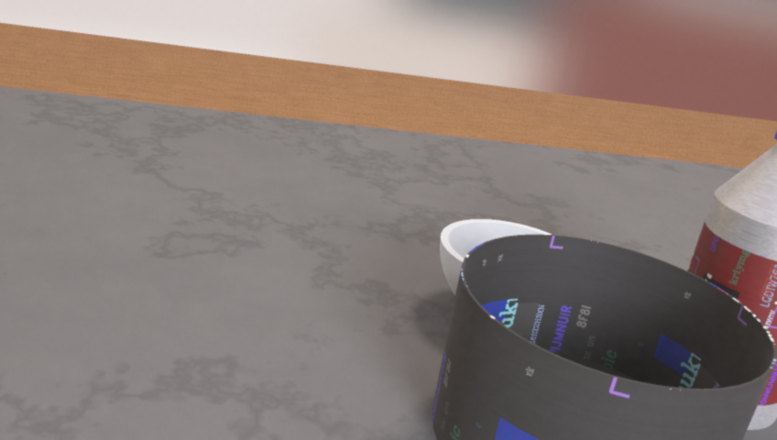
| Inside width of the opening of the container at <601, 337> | 132mm |
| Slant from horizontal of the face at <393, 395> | 0 deg |
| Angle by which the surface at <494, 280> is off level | 89 deg |
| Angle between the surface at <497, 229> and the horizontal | 83 deg |
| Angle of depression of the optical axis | 22 deg |
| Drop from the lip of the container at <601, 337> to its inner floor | 66mm |
